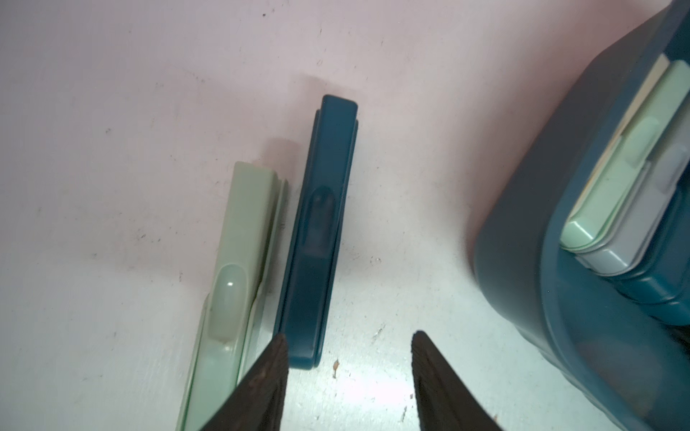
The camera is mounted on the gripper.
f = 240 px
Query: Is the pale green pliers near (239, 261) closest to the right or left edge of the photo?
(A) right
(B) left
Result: (B) left
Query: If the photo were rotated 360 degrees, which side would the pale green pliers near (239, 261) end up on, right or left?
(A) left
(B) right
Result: (A) left
